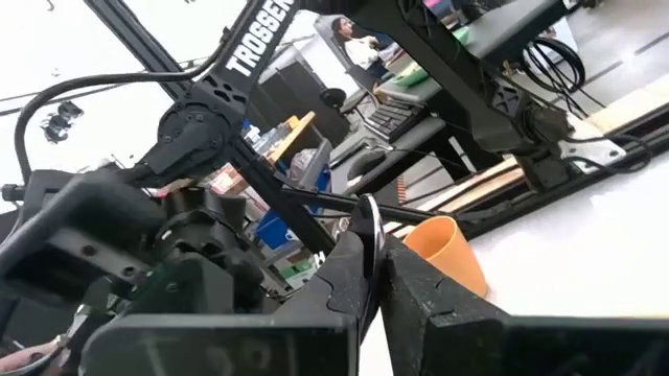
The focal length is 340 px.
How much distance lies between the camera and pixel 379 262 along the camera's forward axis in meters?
0.092

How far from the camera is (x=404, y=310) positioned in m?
0.074

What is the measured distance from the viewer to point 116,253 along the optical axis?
16.6 centimetres

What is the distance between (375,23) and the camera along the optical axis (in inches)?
15.35

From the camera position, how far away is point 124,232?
0.167 m

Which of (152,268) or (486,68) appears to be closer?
(152,268)

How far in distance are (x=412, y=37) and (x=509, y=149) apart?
0.680 ft

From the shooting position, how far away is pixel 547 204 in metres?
0.479

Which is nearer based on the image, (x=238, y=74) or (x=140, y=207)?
(x=140, y=207)

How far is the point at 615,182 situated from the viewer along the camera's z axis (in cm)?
43.3

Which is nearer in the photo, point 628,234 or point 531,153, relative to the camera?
point 628,234

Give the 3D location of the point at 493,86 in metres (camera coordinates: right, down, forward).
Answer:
(0.202, -0.135, 0.437)

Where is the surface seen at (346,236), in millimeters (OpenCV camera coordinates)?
(2, 14, 102)

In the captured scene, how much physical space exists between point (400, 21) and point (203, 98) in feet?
0.803

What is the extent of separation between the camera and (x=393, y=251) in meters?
0.090

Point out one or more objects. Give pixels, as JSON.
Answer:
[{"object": "thin metal spoon", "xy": [368, 245]}]

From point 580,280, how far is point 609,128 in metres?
0.274

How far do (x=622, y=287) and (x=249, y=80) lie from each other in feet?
1.321
